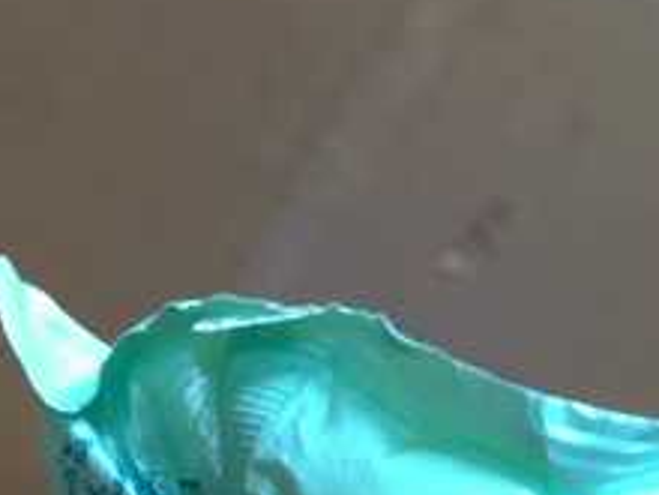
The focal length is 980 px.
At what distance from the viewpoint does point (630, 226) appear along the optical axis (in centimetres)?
23.4

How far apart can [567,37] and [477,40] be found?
21mm

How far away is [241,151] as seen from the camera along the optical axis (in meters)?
0.251

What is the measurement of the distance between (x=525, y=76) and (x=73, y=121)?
11.6 cm

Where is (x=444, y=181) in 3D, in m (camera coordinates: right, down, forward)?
(0.029, -0.016, 0.241)

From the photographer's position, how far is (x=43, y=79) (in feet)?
0.846

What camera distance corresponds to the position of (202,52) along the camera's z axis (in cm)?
24.7

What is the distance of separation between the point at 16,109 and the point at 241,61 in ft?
0.206

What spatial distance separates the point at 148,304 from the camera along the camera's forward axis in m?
0.266

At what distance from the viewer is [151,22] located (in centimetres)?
24.8

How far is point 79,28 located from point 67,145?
1.19 inches

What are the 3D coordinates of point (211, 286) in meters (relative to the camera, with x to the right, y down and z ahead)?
(-0.031, 0.011, 0.261)

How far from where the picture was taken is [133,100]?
25.4cm

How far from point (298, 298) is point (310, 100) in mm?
52

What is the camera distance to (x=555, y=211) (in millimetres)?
237

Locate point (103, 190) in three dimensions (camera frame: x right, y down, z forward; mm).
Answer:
(-59, -15, 262)

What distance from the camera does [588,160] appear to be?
0.763 ft

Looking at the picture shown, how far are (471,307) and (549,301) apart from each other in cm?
2.0
